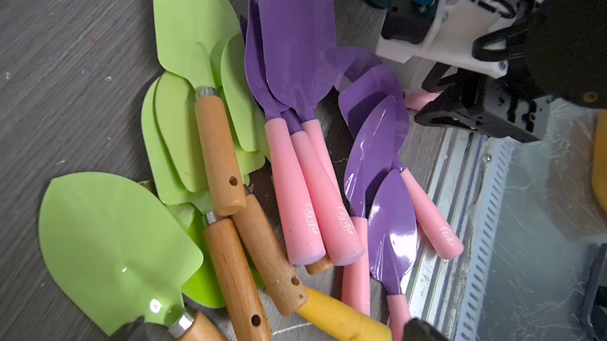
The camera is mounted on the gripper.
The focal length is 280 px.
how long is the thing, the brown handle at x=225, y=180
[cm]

around 8.0cm

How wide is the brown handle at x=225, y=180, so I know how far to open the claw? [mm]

around 20mm

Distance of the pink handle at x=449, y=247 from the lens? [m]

around 0.279m

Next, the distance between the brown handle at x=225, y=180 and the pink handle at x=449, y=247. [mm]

around 241mm

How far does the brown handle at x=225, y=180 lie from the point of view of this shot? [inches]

around 6.8in

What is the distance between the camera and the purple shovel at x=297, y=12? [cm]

around 22.6cm

